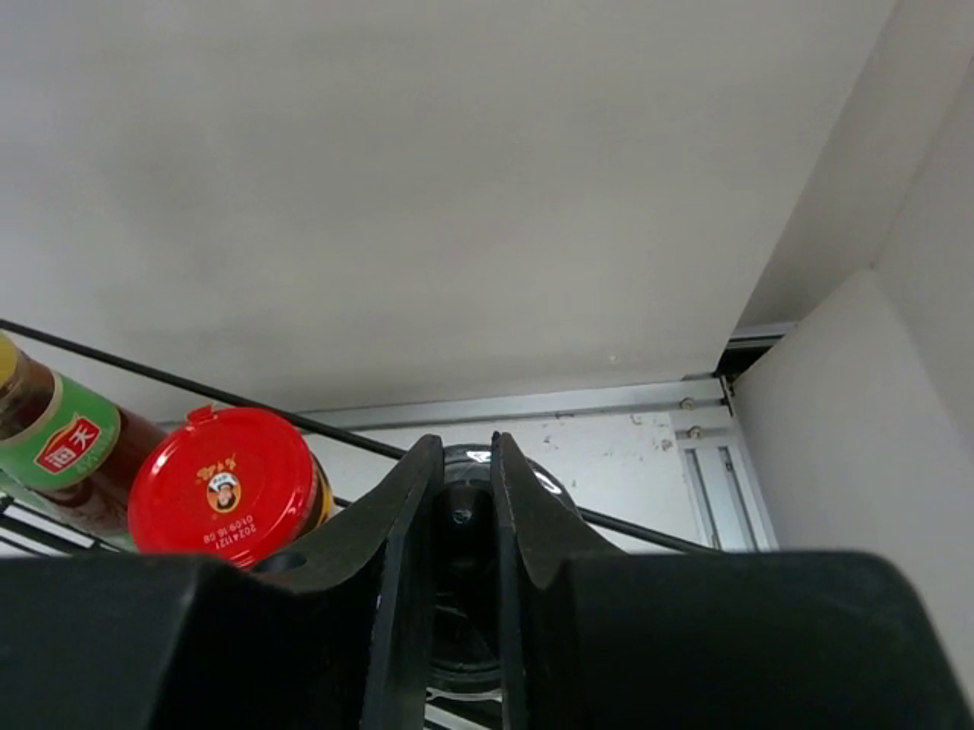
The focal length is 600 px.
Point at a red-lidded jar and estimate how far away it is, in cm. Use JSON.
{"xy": [232, 487], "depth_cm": 21.3}
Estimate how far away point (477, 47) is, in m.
0.299
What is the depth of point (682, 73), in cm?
31.8
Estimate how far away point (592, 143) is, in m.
0.350
